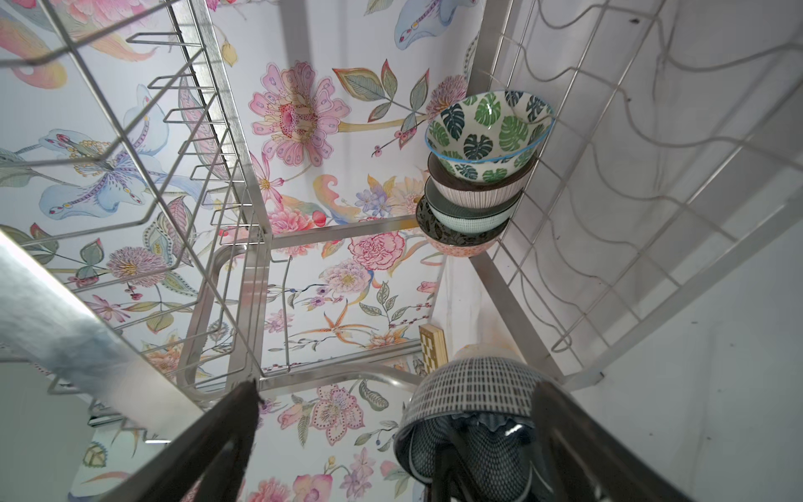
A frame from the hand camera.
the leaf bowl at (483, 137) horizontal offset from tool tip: right 11.5 cm
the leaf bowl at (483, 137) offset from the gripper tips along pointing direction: 28.7 cm
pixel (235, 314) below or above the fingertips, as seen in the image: above
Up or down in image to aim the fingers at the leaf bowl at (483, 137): up
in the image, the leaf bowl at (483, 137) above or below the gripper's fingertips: above
